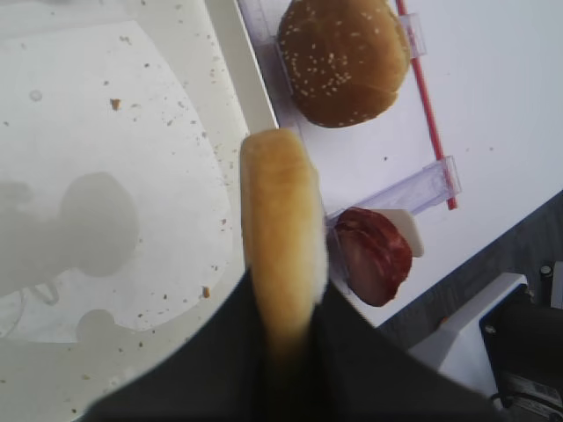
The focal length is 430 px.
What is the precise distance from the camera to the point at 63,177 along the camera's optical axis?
0.775 ft

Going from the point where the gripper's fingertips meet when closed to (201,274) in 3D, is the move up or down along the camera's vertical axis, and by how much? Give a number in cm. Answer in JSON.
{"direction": "down", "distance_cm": 2.6}

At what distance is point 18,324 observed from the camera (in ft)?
0.733

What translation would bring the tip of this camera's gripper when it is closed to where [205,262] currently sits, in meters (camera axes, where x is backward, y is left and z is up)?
(-0.158, 0.051, -0.018)

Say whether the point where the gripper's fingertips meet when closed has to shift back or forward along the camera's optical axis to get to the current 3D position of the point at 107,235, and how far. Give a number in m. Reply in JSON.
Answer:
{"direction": "forward", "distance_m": 0.126}

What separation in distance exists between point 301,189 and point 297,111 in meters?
0.236

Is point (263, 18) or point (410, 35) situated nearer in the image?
point (263, 18)

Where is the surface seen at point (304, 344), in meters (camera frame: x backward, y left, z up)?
(-0.090, -0.005, -0.032)

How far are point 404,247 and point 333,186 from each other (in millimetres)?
79

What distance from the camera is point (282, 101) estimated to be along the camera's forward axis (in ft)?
1.017

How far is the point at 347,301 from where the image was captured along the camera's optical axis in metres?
0.091

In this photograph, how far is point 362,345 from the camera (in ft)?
0.244

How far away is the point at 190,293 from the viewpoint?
0.897 ft

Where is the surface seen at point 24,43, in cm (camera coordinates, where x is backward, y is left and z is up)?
(-22.8, 13.6, 7.7)

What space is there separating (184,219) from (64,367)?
10.2 cm

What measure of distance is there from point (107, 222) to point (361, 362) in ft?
0.694

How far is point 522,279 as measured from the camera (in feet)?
1.455

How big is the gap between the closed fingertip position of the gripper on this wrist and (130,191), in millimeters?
164

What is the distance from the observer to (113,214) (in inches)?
9.82

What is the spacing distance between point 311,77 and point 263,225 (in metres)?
0.190

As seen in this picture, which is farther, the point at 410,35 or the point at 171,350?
the point at 410,35

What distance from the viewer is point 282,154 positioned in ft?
0.320

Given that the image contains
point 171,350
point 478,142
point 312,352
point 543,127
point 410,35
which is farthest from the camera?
point 543,127

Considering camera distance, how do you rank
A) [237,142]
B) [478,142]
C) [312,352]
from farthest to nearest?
[478,142]
[237,142]
[312,352]

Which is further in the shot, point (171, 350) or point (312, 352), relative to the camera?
point (171, 350)

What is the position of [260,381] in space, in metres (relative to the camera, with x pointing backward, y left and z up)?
(-0.084, 0.004, -0.037)

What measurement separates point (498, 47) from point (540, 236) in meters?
0.225
